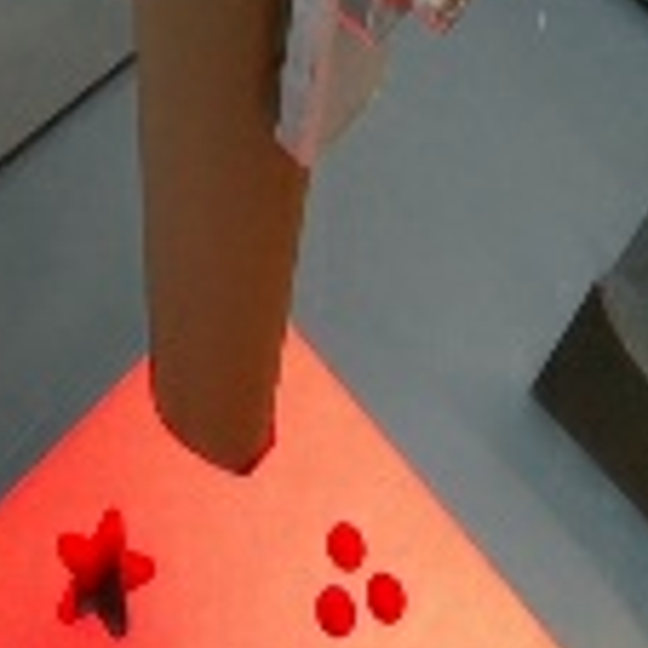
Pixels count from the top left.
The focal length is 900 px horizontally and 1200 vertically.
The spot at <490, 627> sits 0.358 m from the camera.
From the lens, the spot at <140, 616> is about 0.331 m away.
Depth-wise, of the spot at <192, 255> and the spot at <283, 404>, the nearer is the spot at <192, 255>.
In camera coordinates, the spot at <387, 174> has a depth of 0.499 m.
